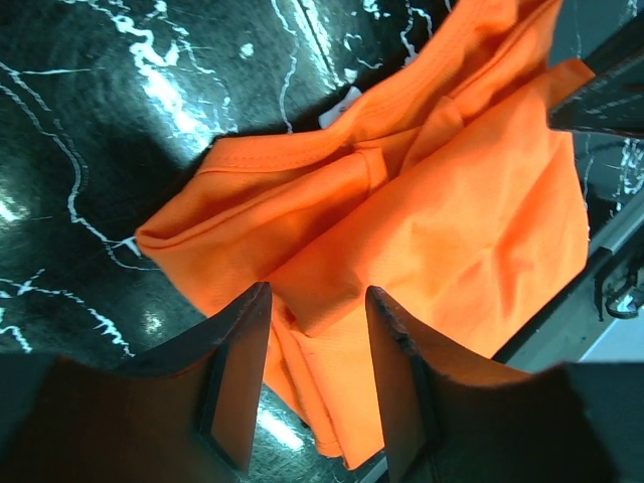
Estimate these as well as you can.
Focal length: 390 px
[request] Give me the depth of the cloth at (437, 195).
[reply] roughly 17.3 cm
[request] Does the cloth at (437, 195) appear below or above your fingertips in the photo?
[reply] above
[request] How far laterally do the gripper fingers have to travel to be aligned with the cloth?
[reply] right: 5.2 cm
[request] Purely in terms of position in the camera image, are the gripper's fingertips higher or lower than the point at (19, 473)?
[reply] higher
